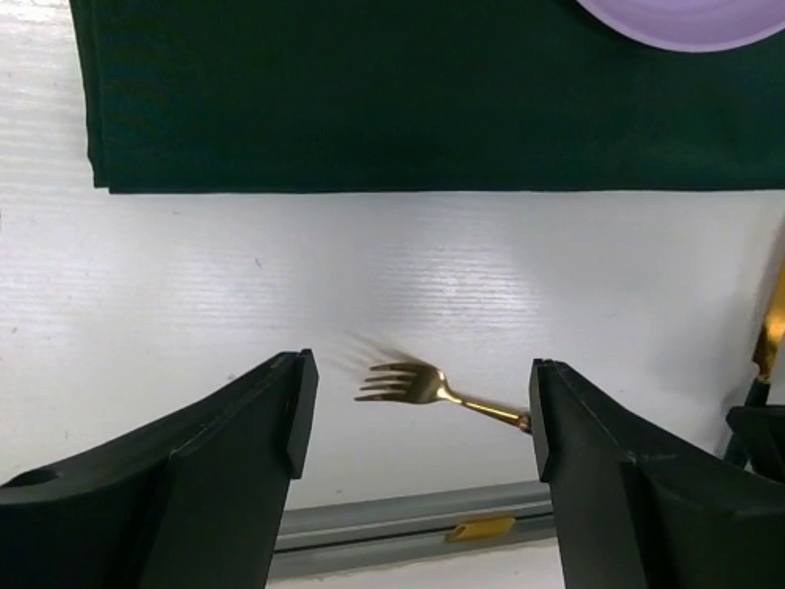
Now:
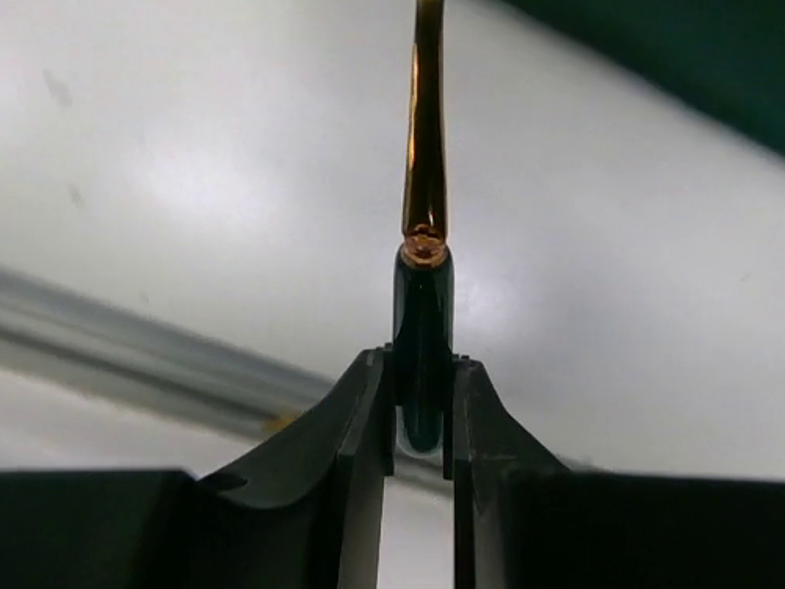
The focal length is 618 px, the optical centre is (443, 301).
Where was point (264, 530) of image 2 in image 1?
on the gripper
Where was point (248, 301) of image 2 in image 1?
[415, 459]
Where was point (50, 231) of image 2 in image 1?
hidden
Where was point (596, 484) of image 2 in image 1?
on the gripper
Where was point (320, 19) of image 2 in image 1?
[408, 250]
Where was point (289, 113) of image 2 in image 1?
[405, 321]
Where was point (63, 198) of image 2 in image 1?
hidden
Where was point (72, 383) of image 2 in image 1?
[305, 573]
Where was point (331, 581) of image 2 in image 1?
on the gripper
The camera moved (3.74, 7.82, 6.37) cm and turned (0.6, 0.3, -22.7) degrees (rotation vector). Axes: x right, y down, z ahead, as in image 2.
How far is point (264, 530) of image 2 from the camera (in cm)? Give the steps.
In image 1: it moves with the camera, so can't triangulate
Depth by eye ≈ 4.3 cm
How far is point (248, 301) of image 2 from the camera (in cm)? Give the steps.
In image 1: (415, 459)
Lens distortion: small
With the camera's turn undone = (415, 459) rotated by (-0.6, -0.3, 22.7) degrees = (352, 442)
Shift in y = 442 - 301 = 141 px
Pixels from centre = 442 - 301 = 141 px
Depth = (focal length × move down - pixels from centre × move ahead) / shift = (618 × 7.82 - 141 × 6.37) / 141 = (4832.76 - 898.17) / 141 = 3934.59 / 141 = 27.9 cm
